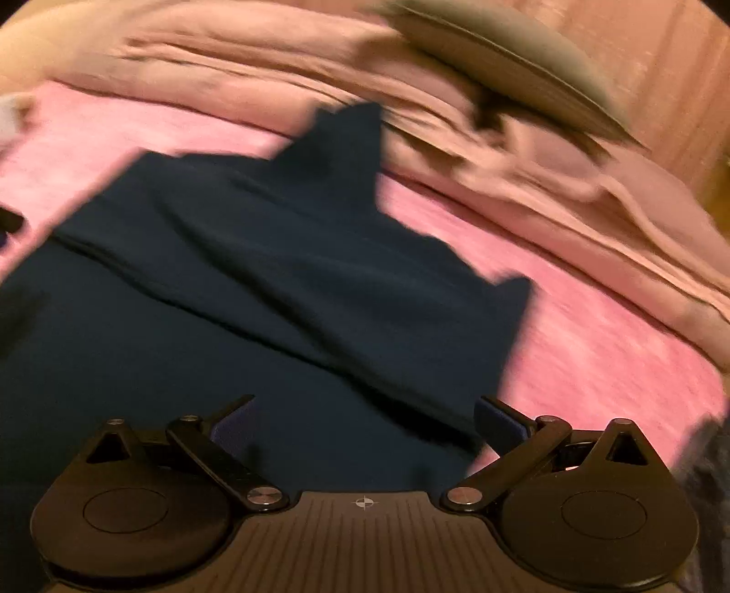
Which of these is closer to the viewer: point (x=374, y=468) or point (x=222, y=219)? Point (x=374, y=468)
Tell me the distance from the viewpoint to point (x=143, y=148). 15.2 inches
Guess how far point (x=507, y=369) is from the lens. 11.7 inches
Please report the distance between the lens and point (x=346, y=227). 13.6 inches
Camera distance of point (x=570, y=556)? 1.4 inches
